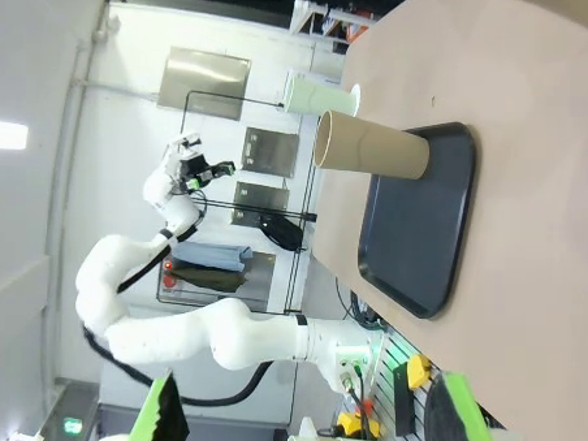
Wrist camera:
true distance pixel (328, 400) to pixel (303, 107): 297.8 centimeters
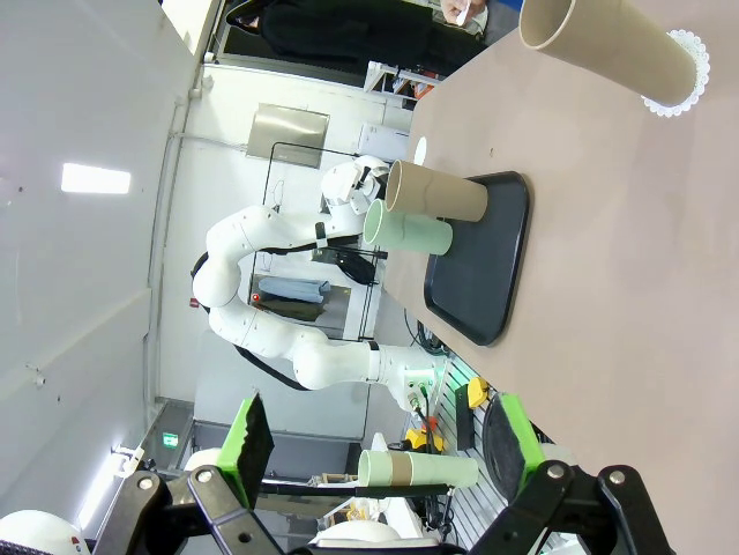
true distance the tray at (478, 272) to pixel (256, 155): 398.2 centimeters
